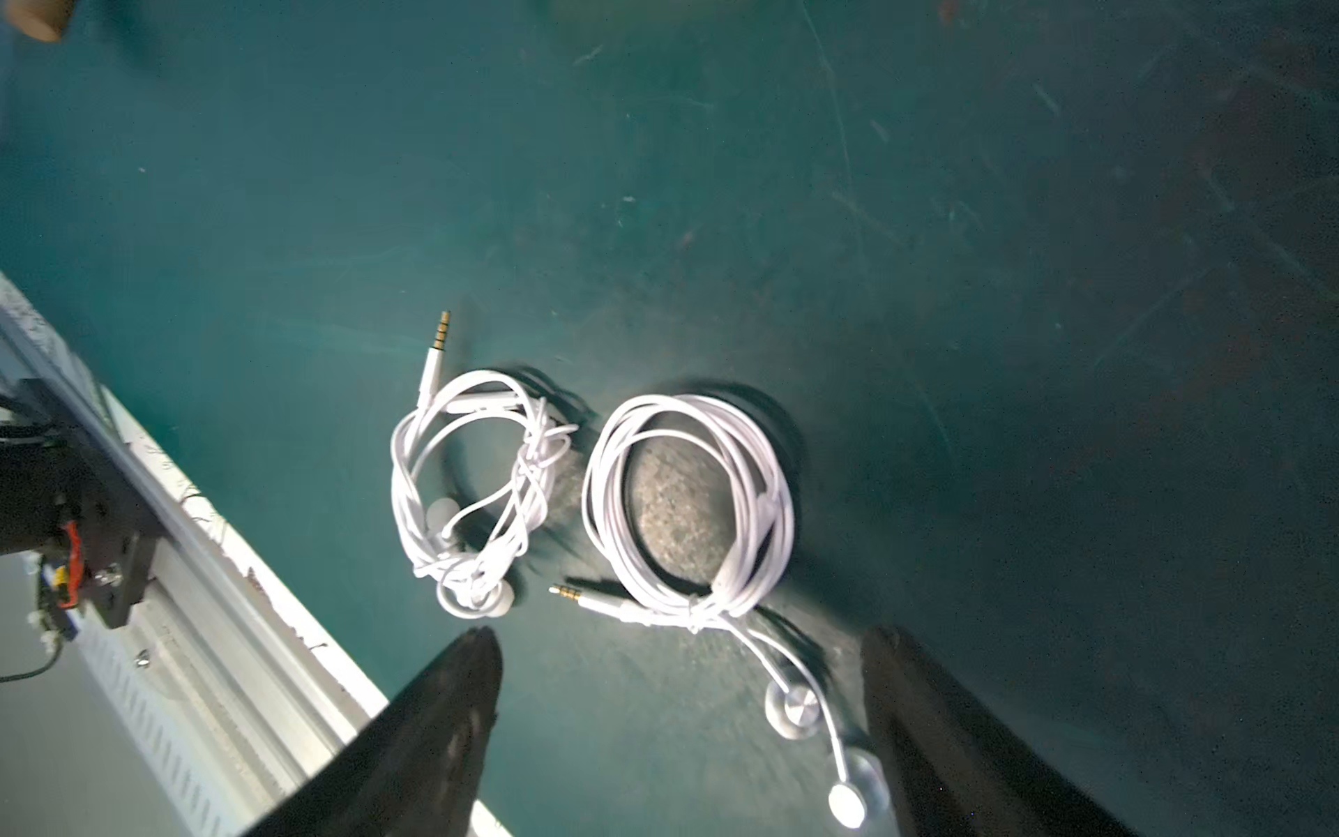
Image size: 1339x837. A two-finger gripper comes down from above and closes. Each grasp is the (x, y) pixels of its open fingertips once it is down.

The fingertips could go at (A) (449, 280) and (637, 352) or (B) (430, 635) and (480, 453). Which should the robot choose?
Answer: B

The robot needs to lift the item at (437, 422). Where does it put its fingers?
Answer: [[408, 409], [586, 497]]

